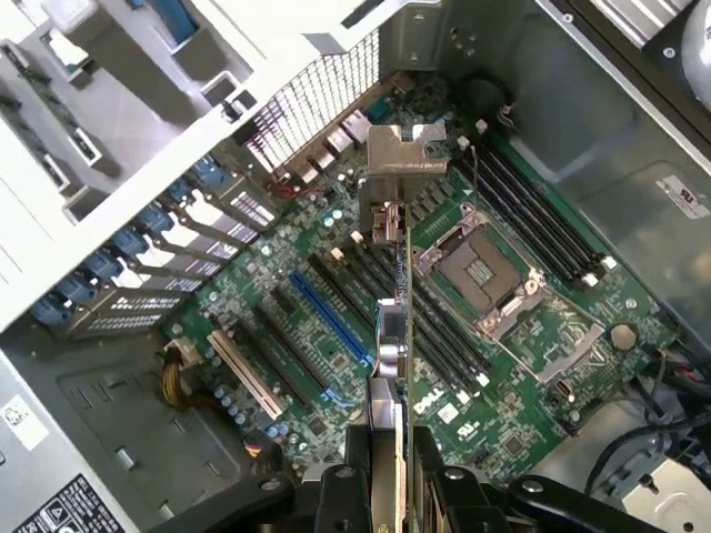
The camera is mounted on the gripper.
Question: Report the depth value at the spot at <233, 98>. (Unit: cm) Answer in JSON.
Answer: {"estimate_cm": 22.2}

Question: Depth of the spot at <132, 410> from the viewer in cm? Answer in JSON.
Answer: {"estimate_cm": 27.4}

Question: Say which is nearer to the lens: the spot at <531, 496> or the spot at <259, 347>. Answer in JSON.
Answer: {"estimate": "spot at <531, 496>"}

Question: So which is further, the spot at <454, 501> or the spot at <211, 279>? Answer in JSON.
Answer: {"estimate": "spot at <211, 279>"}

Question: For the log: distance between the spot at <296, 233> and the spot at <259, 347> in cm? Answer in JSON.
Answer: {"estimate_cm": 9.8}

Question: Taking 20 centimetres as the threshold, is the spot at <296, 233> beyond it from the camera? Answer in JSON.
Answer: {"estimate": true}

